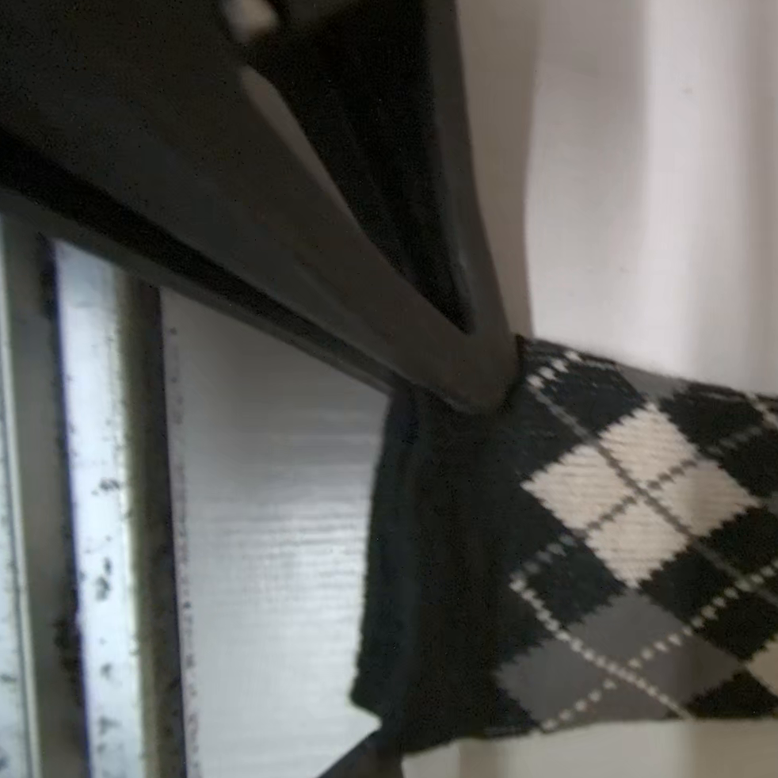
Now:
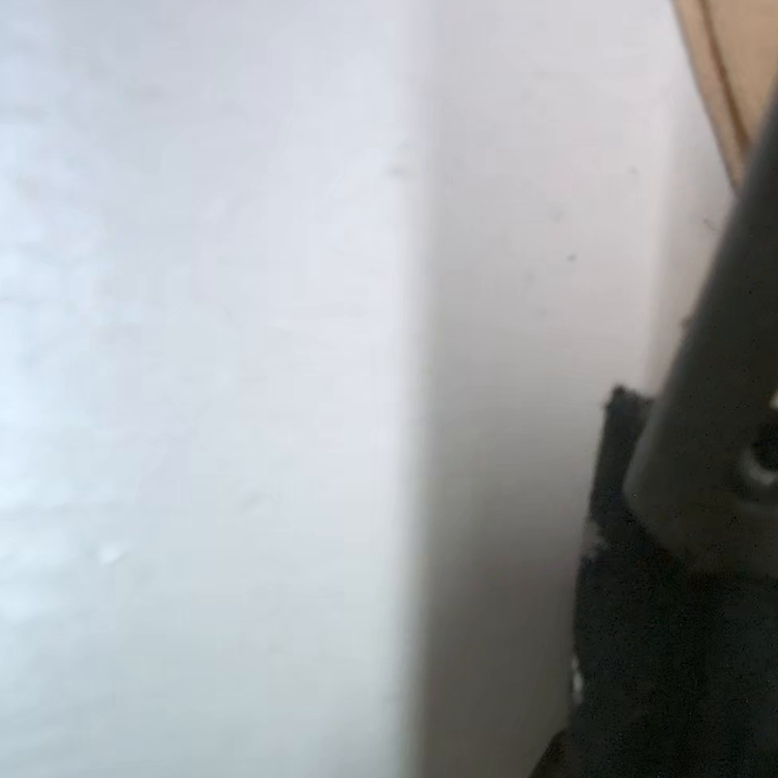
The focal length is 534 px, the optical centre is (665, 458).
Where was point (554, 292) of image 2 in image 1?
[771, 156]
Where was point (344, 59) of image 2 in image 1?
[661, 38]
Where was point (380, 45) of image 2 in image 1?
[677, 28]
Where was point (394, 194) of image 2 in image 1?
[684, 105]
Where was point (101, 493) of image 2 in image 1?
[563, 262]
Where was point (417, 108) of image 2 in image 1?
[694, 57]
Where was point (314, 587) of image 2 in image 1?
[646, 326]
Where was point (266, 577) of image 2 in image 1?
[625, 316]
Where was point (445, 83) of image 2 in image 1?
[708, 41]
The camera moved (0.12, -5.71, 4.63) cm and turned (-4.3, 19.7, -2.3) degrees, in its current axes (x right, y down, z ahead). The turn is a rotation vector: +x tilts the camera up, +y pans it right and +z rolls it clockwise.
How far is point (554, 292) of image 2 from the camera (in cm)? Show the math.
In image 1: (771, 156)
Lens distortion: small, but non-square pixels can throw off triangulation
Depth by eye ~ 8.5 cm
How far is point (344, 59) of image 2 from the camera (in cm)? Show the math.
In image 1: (661, 38)
Lens distortion: small, but non-square pixels can throw off triangulation
Depth by eye ~ 6.6 cm
